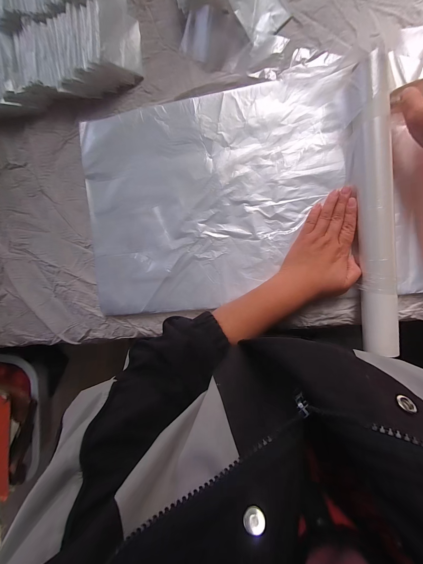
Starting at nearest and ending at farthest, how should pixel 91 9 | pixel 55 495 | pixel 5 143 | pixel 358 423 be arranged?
pixel 358 423
pixel 55 495
pixel 91 9
pixel 5 143

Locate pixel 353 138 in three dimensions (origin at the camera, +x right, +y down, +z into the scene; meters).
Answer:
(0.184, -0.187, 0.310)

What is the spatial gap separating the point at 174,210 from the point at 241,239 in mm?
110

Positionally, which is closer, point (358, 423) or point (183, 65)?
point (358, 423)

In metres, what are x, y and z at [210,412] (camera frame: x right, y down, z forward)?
(0.000, 0.104, 0.191)

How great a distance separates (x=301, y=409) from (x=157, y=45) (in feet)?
1.694

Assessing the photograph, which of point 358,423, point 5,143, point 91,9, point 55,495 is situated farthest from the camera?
point 5,143

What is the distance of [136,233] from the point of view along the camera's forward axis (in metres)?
0.368

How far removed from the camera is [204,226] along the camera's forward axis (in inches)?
14.18

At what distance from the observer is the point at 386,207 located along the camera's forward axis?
294mm

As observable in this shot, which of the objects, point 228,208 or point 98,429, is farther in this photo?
point 228,208

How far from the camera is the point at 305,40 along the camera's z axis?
331 mm

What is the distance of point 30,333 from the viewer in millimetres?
428

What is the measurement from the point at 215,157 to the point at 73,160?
23.5 cm

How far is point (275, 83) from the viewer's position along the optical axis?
0.333 metres

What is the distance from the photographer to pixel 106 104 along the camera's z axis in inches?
15.05

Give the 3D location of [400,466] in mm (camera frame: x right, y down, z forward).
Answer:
(91, 89, 115)

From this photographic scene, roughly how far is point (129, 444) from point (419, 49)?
0.513m

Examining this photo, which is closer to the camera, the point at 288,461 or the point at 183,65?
the point at 288,461

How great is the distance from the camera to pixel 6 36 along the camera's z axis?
1.164ft

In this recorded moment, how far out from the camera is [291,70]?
331mm

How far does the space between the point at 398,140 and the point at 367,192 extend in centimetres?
8.6

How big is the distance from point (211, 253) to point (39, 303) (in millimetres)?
312
